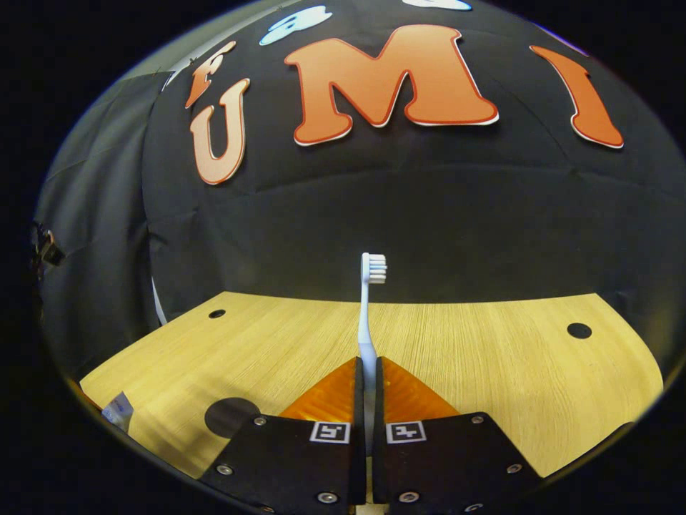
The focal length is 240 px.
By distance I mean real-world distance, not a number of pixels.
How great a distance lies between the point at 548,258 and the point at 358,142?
419mm

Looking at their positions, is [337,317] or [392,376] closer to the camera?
[392,376]

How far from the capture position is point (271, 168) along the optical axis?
1.442ft

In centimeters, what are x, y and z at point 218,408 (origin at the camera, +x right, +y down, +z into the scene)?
(-18.1, 23.1, 21.3)

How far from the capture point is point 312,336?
382 mm

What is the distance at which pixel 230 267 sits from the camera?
24.40 inches

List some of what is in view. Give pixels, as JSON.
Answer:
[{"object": "toothbrush", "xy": [365, 325]}]

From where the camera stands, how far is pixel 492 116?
0.233 metres

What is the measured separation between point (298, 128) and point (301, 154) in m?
0.064

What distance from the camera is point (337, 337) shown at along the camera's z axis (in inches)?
14.48

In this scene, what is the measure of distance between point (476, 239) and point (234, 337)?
0.500m

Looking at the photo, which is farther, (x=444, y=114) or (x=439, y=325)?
(x=439, y=325)

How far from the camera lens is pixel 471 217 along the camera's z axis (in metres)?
0.330

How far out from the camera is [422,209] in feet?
1.178

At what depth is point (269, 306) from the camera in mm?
519

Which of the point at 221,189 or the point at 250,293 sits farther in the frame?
the point at 250,293

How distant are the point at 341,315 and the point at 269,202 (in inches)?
12.34

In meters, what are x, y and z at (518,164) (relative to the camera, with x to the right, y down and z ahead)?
(0.274, -0.175, 0.257)
